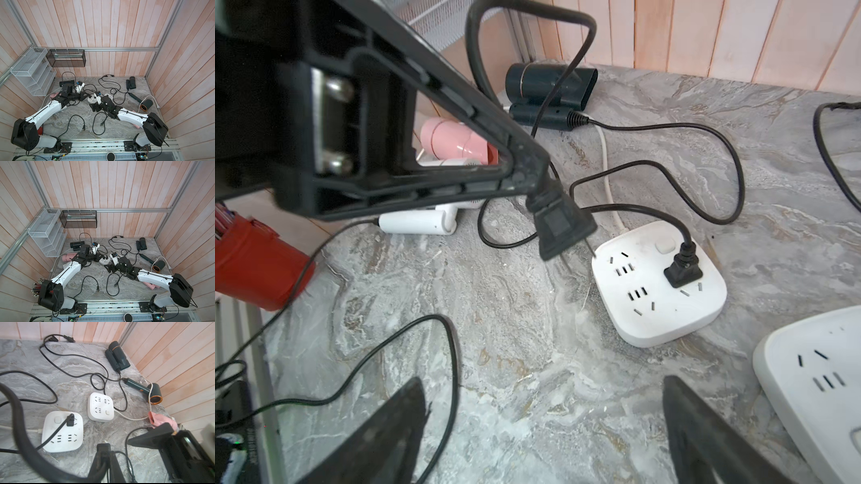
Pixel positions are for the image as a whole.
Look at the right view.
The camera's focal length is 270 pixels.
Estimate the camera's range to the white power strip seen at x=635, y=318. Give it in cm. 22.9
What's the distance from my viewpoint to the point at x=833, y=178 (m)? 0.271
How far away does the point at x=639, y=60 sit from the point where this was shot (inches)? 20.2
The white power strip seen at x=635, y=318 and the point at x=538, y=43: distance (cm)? 67.5
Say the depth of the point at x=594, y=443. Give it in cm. 21.6
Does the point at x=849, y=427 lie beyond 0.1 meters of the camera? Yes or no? yes
